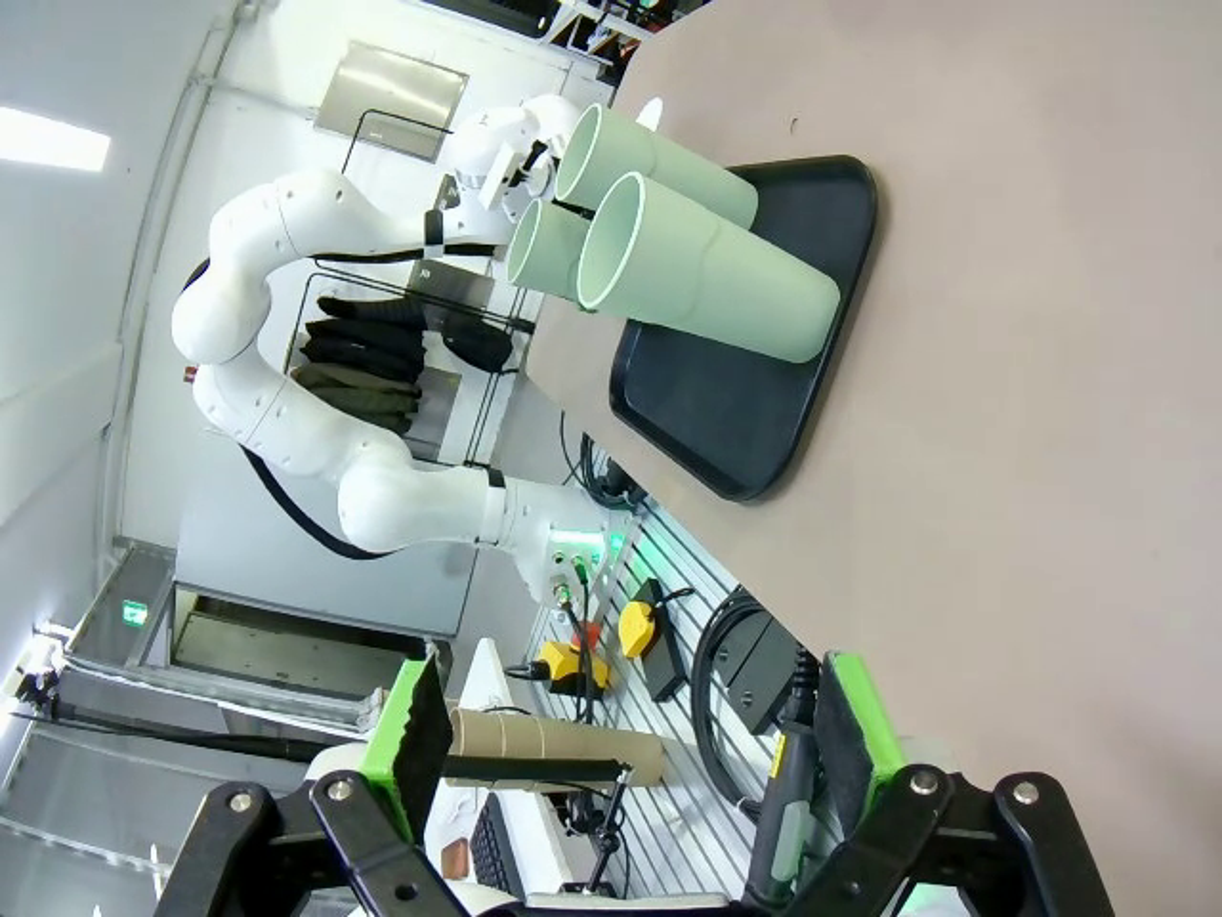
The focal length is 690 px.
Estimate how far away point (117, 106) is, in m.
2.389
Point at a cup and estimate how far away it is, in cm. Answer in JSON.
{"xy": [663, 262], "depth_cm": 37.3}
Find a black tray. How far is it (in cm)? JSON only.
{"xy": [722, 409], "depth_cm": 54.9}
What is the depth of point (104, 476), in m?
3.677
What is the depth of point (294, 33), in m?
3.352
